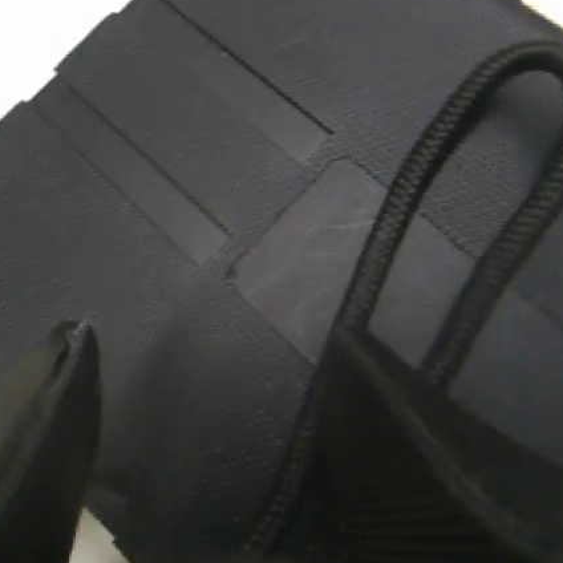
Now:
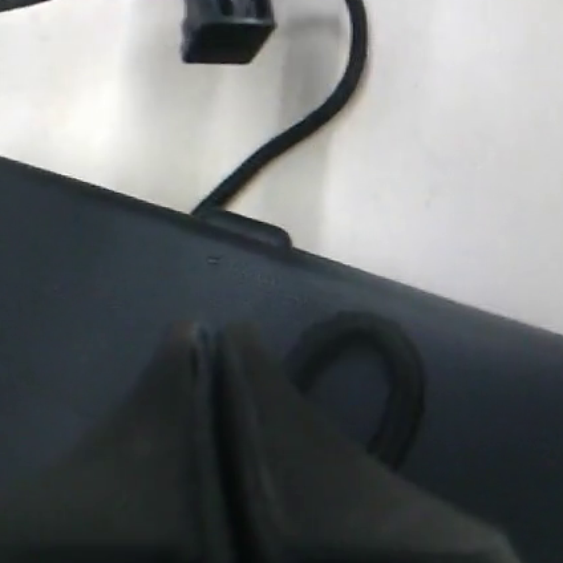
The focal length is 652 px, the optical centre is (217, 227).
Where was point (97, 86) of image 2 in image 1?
out of view
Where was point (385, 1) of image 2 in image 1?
out of view
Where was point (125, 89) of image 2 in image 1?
out of view
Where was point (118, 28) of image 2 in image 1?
out of view
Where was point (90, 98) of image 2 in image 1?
out of view
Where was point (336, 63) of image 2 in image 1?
out of view
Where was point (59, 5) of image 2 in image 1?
out of view
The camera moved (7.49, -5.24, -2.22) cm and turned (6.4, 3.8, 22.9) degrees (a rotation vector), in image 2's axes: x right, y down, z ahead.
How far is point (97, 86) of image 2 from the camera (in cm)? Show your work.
Match in image 1: out of view, so can't triangulate
Depth by eye: about 28.6 cm
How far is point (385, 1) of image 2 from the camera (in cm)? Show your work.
Match in image 1: out of view, so can't triangulate
Depth by eye: about 26.0 cm
